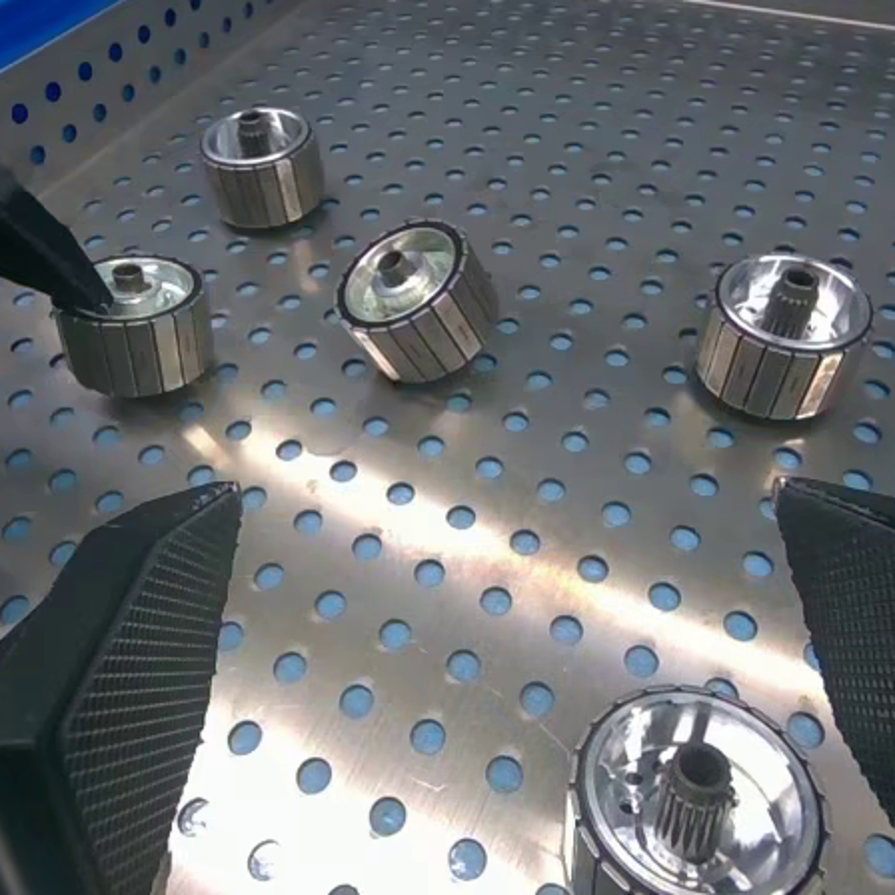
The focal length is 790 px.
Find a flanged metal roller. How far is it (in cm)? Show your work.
Location: (416, 294)
Edges: (360, 343), (478, 264)
Size in pixels = sqrt((478 - 360)^2 + (343 - 264)^2) = 142 px
True size: about 3.7 cm
Depth = focal length * true size / size in pixels = 790 * 3.7 / 142 = 20.6 cm
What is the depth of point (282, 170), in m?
0.262
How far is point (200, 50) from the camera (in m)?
0.353
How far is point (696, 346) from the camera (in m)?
0.217
